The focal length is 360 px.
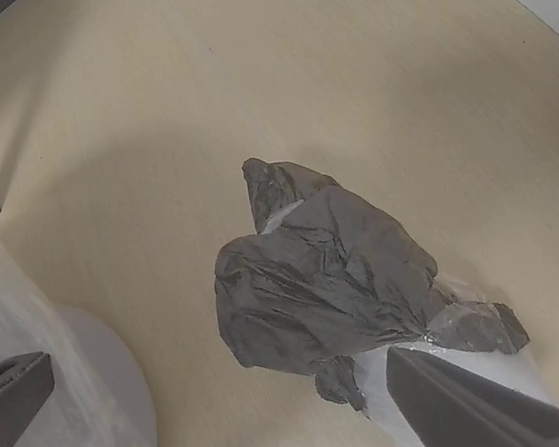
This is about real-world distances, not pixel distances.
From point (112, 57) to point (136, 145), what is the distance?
0.135 metres

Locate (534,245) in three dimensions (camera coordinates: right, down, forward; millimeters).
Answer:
(169, 18, 221)

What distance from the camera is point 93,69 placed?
0.353 meters

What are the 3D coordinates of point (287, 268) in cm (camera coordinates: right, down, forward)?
(0.3, 1.7, 13.9)

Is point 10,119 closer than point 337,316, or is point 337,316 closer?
point 337,316

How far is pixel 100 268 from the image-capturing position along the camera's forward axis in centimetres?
27.9

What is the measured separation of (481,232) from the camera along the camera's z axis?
23.1cm

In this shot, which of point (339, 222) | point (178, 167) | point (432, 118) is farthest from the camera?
point (178, 167)

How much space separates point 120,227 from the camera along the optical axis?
287mm

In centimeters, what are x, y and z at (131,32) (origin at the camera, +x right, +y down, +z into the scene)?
(-16.6, -21.9, 35.8)

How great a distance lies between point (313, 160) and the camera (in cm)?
26.9

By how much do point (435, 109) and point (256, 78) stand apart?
0.490ft

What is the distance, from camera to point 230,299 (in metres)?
0.132

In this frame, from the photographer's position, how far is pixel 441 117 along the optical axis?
0.847 feet

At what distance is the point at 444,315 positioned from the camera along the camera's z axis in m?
0.160

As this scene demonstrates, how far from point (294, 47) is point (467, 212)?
19.7cm

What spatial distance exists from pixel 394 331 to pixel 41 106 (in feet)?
1.405

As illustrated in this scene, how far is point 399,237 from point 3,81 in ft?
1.765

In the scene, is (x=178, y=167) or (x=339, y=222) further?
(x=178, y=167)

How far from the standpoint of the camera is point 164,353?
0.249m

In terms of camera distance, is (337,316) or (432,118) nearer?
(337,316)

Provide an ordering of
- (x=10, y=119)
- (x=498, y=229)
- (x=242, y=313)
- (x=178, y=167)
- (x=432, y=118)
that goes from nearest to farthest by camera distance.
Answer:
(x=242, y=313)
(x=498, y=229)
(x=432, y=118)
(x=178, y=167)
(x=10, y=119)

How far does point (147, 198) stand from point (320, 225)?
188mm
